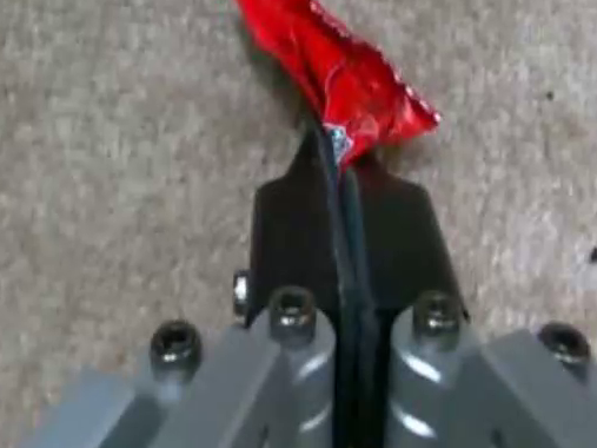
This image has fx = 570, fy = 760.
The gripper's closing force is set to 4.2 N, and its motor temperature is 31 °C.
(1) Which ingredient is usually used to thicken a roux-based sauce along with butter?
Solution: Flour
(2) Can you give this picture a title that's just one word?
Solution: Grasp
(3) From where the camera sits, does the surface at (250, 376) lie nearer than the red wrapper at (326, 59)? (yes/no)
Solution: Yes
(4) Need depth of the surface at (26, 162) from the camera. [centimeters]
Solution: 12.1 centimetres
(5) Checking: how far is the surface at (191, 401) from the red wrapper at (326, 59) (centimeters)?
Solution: 6.8 centimetres
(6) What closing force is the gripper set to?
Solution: 4.2 N
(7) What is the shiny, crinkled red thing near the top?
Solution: A crumpled wrapper or packet
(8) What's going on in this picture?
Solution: A black-tipped gripper with grey arms is pinching a crinkled red wrapper above a beige, carpet-like surface.
